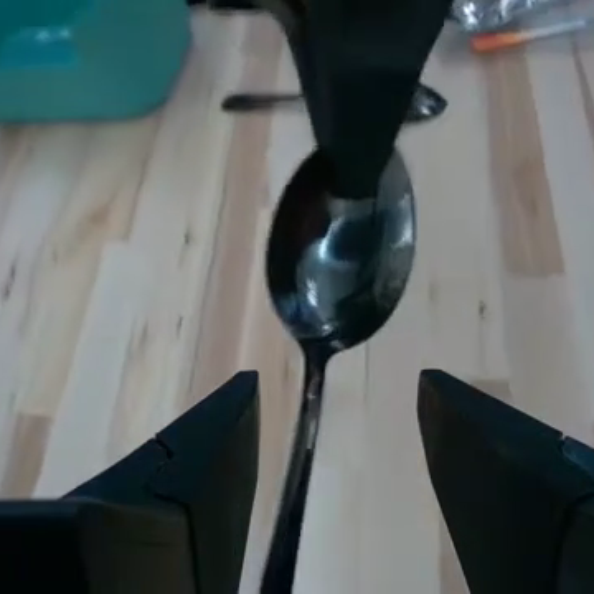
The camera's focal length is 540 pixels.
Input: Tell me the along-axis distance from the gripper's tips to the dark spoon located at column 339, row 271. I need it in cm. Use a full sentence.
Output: The forward distance from the fingertips along the tool axis to the dark spoon located at column 339, row 271 is 4.6 cm.
